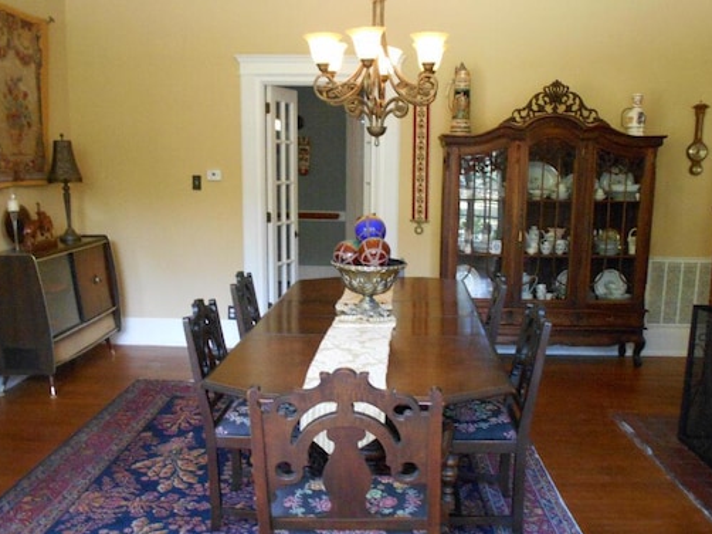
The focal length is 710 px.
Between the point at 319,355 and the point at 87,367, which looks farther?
the point at 87,367

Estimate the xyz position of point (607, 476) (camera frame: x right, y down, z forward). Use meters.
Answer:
(1.15, 0.96, 3.24)

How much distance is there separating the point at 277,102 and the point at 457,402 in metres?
3.76

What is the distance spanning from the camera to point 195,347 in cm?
252

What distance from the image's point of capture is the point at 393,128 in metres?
5.17

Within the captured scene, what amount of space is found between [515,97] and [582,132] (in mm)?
576

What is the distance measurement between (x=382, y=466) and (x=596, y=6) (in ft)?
13.0

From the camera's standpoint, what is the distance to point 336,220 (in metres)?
8.72

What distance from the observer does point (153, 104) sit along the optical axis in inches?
206

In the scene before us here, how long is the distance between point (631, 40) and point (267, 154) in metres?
2.69

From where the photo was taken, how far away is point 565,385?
180 inches

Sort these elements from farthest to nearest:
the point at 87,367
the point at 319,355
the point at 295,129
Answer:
the point at 295,129 > the point at 87,367 > the point at 319,355

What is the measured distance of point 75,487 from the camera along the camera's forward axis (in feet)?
10.0

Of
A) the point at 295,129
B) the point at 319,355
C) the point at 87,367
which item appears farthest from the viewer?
the point at 295,129

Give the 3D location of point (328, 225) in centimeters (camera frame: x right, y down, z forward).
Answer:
(-34, -51, 876)

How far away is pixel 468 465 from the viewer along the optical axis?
3298mm

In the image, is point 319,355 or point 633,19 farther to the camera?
point 633,19

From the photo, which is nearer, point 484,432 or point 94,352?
point 484,432

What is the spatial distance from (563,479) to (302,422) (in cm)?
144

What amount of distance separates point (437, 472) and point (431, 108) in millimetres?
3760

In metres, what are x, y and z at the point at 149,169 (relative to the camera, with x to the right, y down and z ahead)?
(-1.52, -0.71, 5.28)

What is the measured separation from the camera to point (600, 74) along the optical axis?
508 cm

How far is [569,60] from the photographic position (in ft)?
16.7
